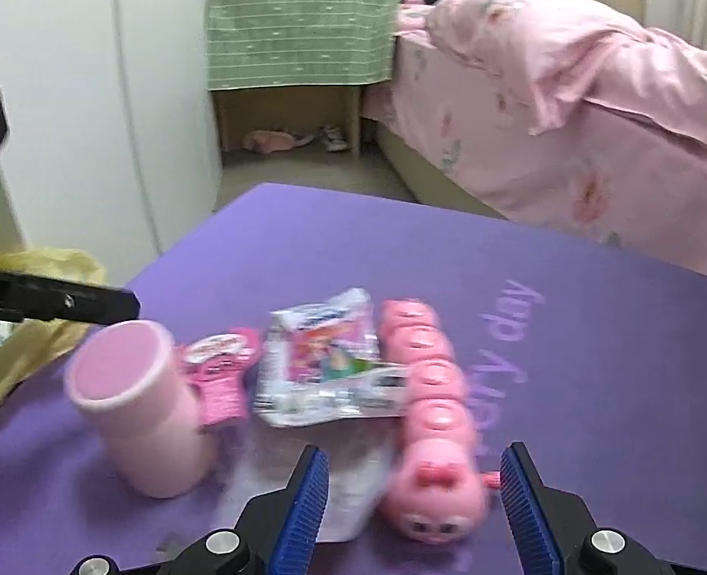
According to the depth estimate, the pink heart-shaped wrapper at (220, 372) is twenty-two centimetres from the camera.
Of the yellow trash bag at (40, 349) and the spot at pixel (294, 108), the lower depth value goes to the yellow trash bag at (40, 349).
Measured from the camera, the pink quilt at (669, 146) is forty-two centimetres away.
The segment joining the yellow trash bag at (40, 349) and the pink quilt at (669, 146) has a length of sixty-two centimetres.
